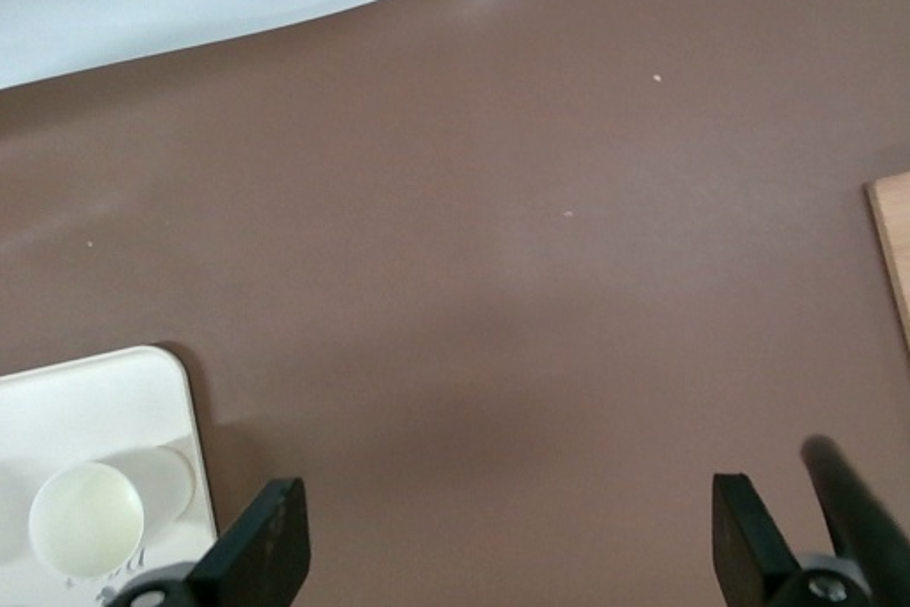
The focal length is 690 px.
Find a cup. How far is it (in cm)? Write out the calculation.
Pixel: (84, 517)
Opposite edges: (86, 464), (86, 577)
Apparent size = 577 - 464 = 113 px
Physical size ≈ 7.6 cm
Distance = focal length × physical size / apparent size = 690 × 7.6 / 113 = 46.4 cm
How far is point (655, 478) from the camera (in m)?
0.52
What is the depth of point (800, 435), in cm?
51.9
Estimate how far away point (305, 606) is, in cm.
52.7
